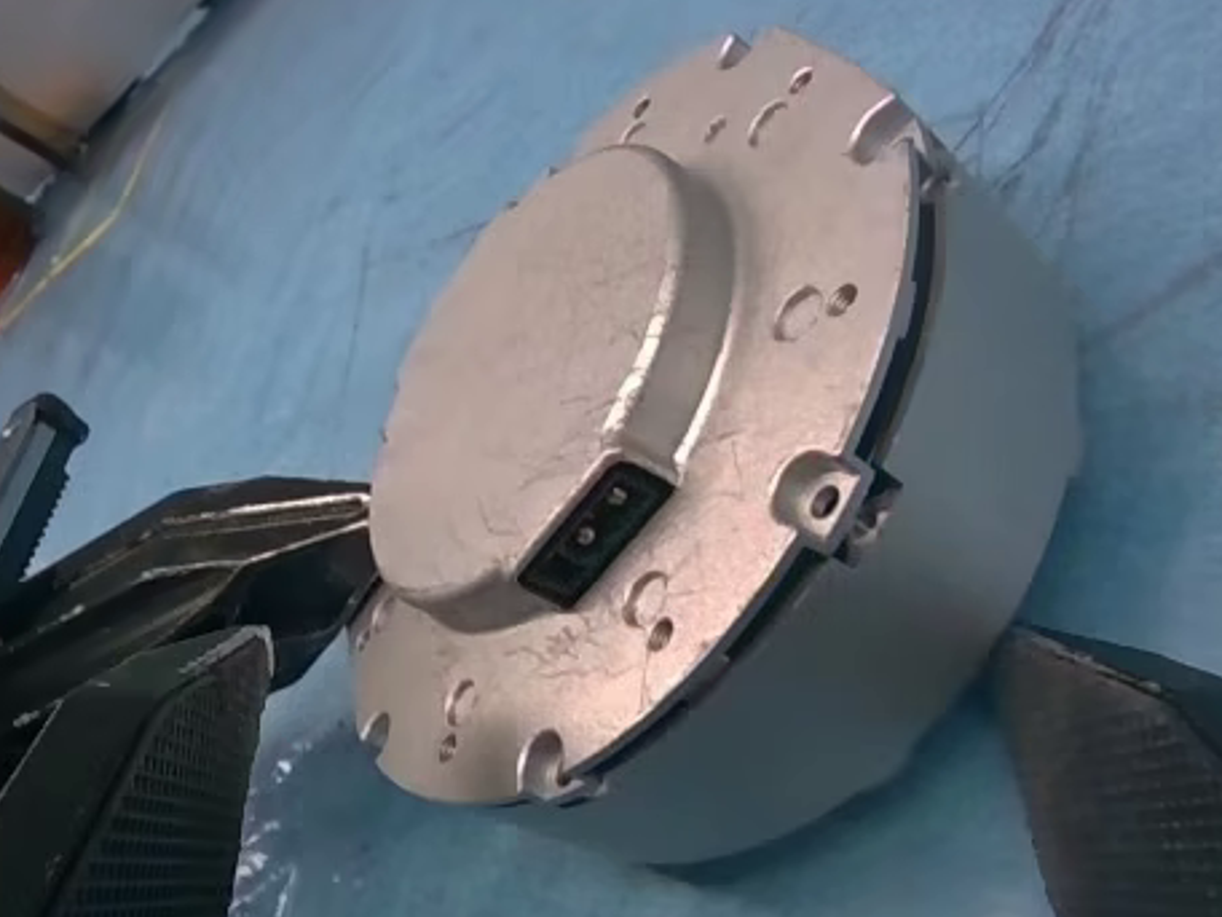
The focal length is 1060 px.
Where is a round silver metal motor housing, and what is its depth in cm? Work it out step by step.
Location: (727, 457)
Opposite edges: (529, 823), (907, 114)
Apparent span = sqrt((907 - 529)**2 + (823 - 114)**2) = 803 px
Real span ~ 7.9 cm
Depth = focal length * real span / apparent span = 1060 * 7.9 / 803 = 10.4 cm
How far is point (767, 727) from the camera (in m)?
0.095
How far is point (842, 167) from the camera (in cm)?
9.8
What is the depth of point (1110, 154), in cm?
12.7
